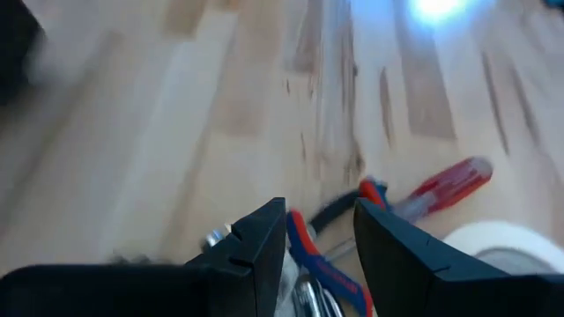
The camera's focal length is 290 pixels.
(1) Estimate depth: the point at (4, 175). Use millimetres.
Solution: approx. 206 millimetres
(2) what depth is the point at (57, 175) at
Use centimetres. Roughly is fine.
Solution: approx. 21 centimetres
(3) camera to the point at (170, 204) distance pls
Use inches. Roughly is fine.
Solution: approx. 8 inches
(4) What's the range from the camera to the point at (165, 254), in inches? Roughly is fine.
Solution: approx. 8 inches
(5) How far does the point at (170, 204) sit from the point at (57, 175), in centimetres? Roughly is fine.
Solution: approx. 9 centimetres
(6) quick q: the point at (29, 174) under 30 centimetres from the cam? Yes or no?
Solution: yes
